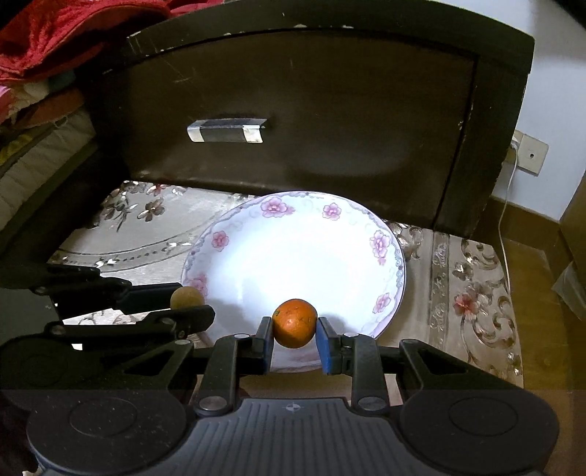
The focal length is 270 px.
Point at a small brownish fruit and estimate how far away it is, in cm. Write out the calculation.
Location: (296, 316)
Opposite edges: (294, 298), (294, 348)
Apparent size = 348 - 298 = 50 px
Actual size ≈ 2.6 cm
Depth = focal length * actual size / apparent size = 270 * 2.6 / 50 = 14.0 cm
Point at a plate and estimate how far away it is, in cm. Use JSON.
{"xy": [318, 248], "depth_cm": 25.0}
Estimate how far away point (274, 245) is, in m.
0.258
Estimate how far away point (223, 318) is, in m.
0.205
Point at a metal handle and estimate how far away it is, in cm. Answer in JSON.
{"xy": [234, 129], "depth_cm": 23.6}
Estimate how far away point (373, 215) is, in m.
0.233
